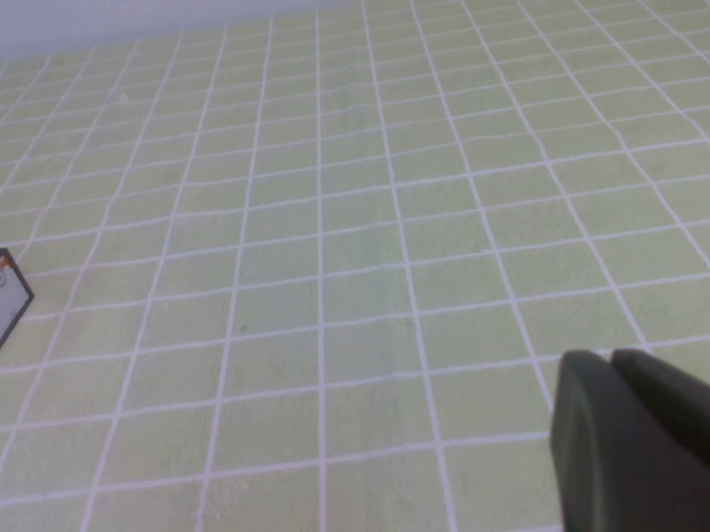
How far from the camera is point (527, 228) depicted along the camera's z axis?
1.317 ft

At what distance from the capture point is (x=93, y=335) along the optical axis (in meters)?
0.384

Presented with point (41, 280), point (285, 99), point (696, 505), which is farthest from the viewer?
point (285, 99)

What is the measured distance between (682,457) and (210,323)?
0.321m

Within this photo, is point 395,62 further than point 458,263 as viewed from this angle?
Yes

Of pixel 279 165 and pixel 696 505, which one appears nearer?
pixel 696 505

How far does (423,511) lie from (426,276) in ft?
0.476

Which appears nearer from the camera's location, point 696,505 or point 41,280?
point 696,505

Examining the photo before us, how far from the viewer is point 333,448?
0.994 ft

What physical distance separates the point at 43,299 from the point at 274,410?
185 mm

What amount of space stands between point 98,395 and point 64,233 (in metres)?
0.168

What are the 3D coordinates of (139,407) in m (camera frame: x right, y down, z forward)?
(-0.107, 0.064, 0.338)

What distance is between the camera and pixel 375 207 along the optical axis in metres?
0.440

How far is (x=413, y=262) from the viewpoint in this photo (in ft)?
1.291

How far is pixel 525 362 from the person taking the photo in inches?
12.78

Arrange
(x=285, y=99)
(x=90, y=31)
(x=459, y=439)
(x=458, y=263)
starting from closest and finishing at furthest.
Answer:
(x=459, y=439)
(x=458, y=263)
(x=285, y=99)
(x=90, y=31)

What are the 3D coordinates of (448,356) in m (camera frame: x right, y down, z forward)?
(0.048, 0.038, 0.334)

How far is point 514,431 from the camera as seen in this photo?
296 mm

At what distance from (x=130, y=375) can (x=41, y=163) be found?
0.930ft

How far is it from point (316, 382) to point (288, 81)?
0.363m

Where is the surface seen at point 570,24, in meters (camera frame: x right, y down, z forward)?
(0.197, -0.232, 0.615)

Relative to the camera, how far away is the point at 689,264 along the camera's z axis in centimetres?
36.0

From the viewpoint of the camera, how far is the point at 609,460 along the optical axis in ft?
0.263
